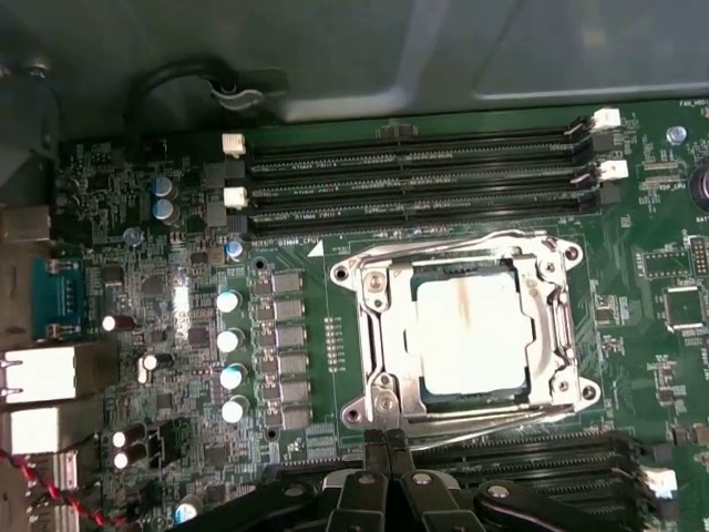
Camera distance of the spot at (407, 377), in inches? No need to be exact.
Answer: 7 in.
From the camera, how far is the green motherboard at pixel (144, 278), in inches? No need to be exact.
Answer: 7 in.
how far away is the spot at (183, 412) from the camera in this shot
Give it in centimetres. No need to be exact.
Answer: 17 cm.
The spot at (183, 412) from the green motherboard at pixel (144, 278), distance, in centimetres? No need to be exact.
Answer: 6 cm.
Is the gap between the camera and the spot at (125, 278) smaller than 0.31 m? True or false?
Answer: True.
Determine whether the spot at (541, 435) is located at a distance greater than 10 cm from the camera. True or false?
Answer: True.
